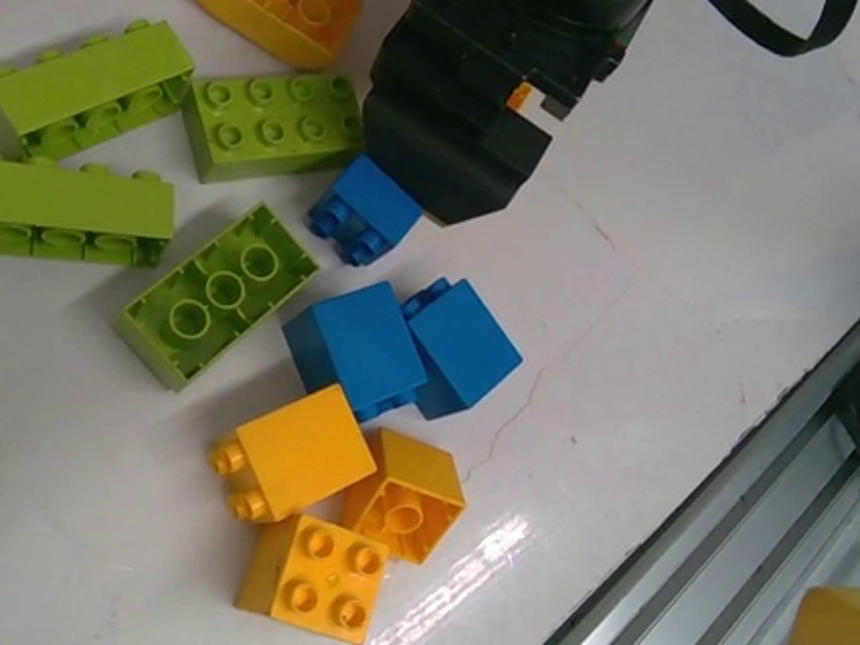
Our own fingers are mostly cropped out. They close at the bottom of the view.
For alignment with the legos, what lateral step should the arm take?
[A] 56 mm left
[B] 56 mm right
A
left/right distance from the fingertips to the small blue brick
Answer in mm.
7 mm left
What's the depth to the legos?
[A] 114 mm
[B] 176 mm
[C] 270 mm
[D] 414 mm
C
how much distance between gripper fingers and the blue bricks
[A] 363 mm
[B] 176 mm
B
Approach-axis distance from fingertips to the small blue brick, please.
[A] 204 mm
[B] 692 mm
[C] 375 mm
A
